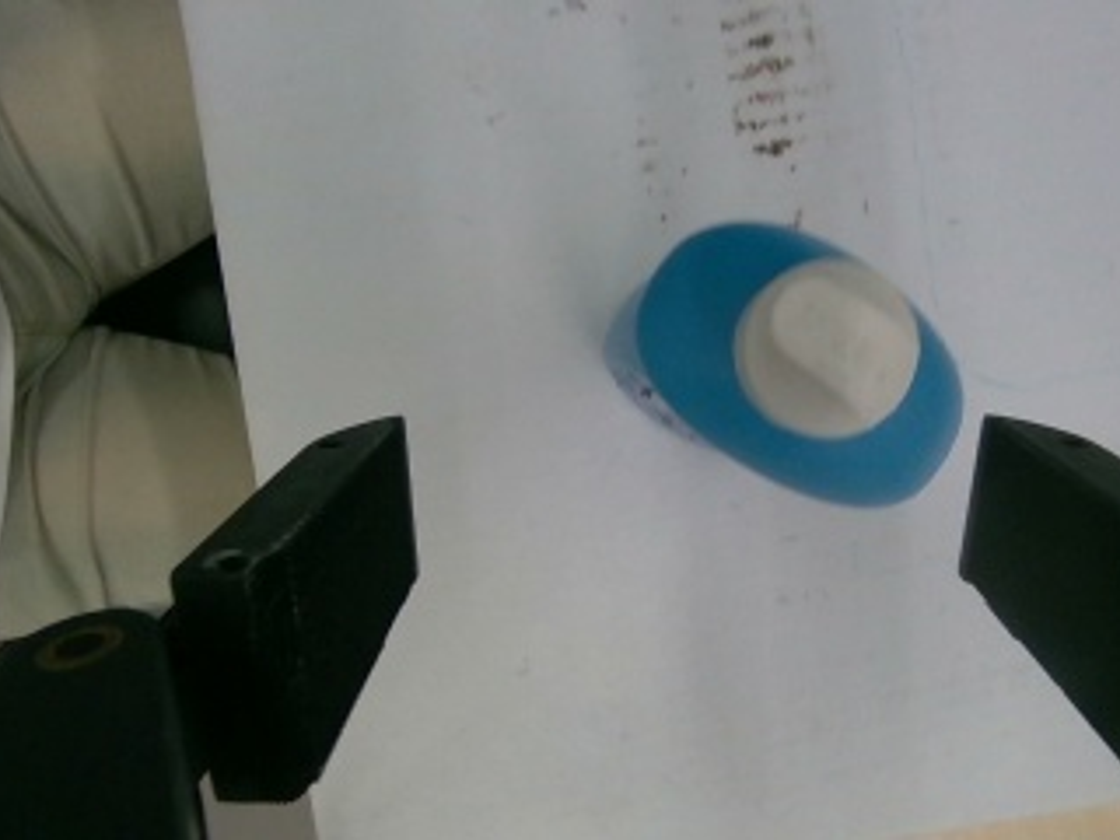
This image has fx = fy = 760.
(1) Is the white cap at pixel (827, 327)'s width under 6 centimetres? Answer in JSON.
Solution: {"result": true}
